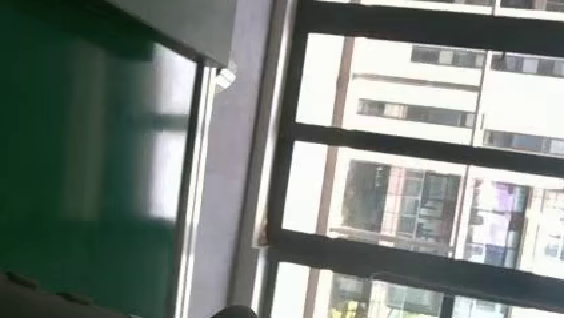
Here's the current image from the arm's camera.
Operator: Work out whether pixel (12, 95) or pixel (266, 173) is the more distant one.
Robot: Pixel (266, 173), it's more distant.
Operator: For the log: distance between pixel (266, 173) and pixel (354, 159) in m?
Robot: My estimate is 0.42 m.
Operator: Do you think pixel (438, 296) or pixel (130, 173) is closer to the camera?
Robot: Pixel (130, 173) is closest.
